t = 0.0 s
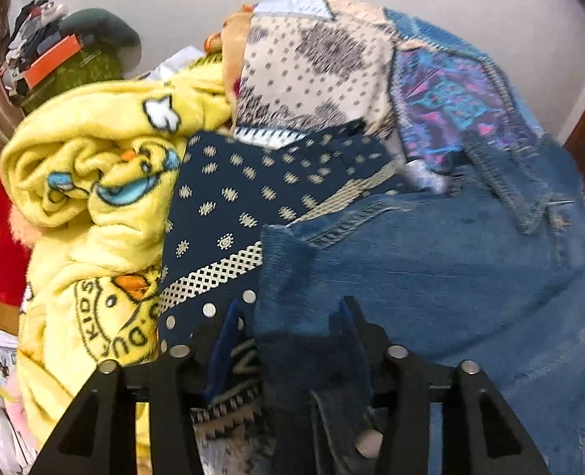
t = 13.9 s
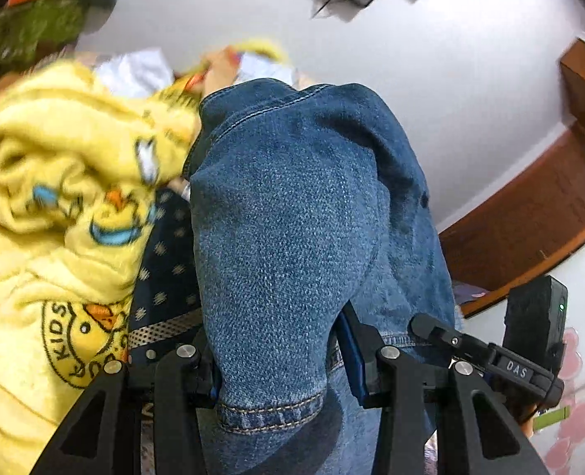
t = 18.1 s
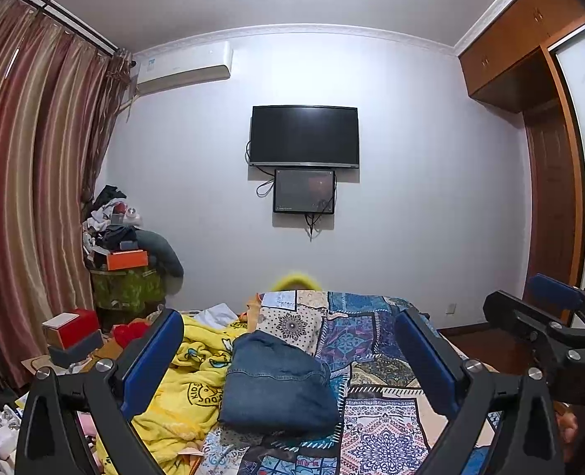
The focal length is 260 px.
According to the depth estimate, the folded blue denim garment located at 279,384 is 47.2 centimetres from the camera.
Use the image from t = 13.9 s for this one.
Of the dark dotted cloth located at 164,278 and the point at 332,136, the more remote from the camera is the dark dotted cloth located at 164,278.
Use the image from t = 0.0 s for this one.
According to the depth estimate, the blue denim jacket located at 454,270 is 14.3 centimetres from the camera.
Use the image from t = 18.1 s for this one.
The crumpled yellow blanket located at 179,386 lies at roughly 49.7 centimetres from the camera.
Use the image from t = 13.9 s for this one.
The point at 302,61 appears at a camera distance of 104.4 centimetres.
